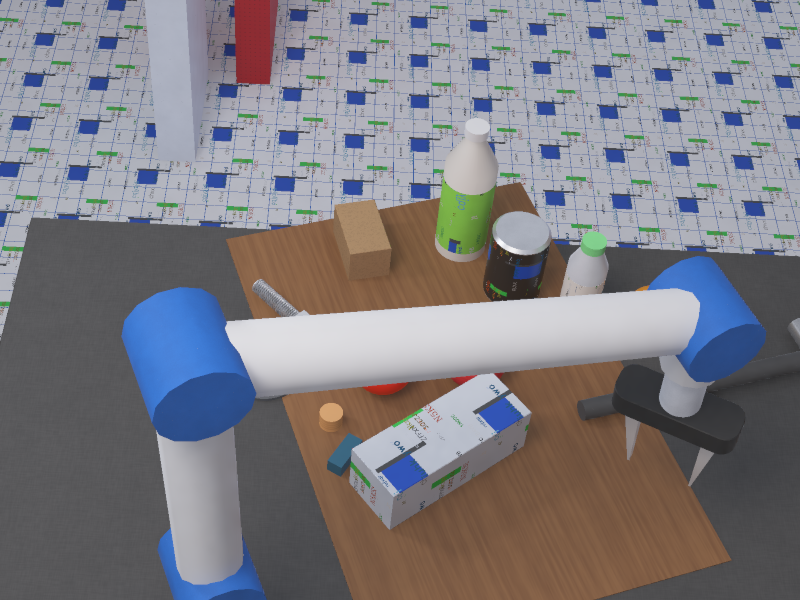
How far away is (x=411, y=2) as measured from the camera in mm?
3620

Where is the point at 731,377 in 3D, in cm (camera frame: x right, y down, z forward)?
(40.5, 9.5, 167.2)

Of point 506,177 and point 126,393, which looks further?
point 506,177

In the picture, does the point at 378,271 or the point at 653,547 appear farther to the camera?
the point at 378,271

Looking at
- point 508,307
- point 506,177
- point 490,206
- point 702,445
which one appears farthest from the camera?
point 506,177

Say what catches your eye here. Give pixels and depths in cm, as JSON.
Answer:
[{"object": "block", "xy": [343, 455], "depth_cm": 156.3}, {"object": "box", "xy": [361, 239], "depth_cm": 174.2}]

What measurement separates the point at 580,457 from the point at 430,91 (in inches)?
75.59

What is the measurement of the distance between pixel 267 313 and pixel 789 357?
2.137ft

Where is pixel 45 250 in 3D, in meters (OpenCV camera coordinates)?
(-0.456, -0.064, 1.763)

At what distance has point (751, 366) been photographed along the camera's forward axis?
5.522ft

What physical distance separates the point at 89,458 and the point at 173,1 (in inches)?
58.82

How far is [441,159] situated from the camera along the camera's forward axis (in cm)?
323.1

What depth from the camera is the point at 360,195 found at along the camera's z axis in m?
3.13

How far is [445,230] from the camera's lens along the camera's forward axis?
1.77 meters

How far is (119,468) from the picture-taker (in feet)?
5.10

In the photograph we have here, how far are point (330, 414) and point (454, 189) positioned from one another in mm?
329

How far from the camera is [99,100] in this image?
3.28m

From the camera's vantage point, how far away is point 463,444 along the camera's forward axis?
1.52m
